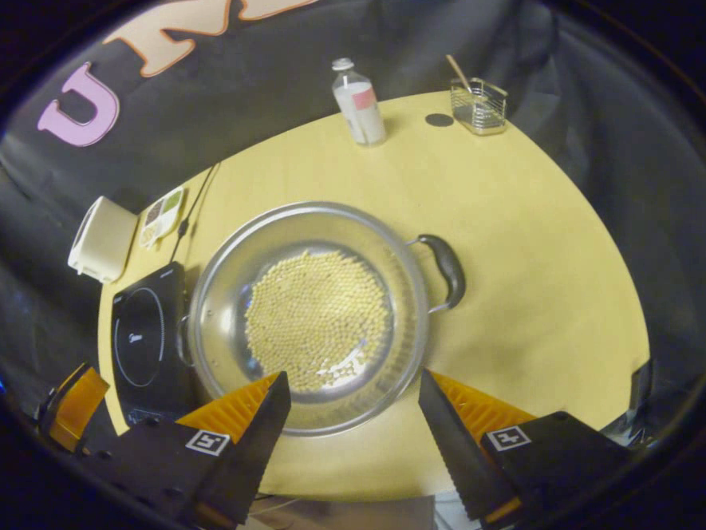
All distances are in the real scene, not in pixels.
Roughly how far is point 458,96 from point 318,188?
1.005 ft

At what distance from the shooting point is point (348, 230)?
274mm

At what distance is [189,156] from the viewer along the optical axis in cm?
44.3

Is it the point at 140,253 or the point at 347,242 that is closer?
the point at 347,242

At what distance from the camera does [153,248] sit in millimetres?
473

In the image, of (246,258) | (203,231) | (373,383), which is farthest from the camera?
(203,231)

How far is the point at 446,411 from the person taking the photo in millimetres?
93

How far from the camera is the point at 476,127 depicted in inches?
13.13

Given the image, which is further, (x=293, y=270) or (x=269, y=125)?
(x=269, y=125)

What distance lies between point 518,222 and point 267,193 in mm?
408

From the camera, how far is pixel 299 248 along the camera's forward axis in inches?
13.04

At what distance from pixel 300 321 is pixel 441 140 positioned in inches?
15.59

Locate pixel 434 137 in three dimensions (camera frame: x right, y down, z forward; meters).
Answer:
(0.141, -0.252, 0.379)

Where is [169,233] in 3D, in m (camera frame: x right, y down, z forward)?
(-0.423, -0.086, 0.475)

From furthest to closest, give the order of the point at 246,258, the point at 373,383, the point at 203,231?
the point at 203,231 → the point at 246,258 → the point at 373,383

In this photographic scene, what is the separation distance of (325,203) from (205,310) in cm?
21.1

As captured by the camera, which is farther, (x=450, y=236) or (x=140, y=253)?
(x=140, y=253)

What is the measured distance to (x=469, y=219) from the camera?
305 mm

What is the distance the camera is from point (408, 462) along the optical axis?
20.1cm

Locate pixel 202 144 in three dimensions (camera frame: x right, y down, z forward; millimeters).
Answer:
(-330, -302, 431)

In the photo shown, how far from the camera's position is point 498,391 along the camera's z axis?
0.21 m

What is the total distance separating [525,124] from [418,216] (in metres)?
0.40

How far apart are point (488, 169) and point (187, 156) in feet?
1.98
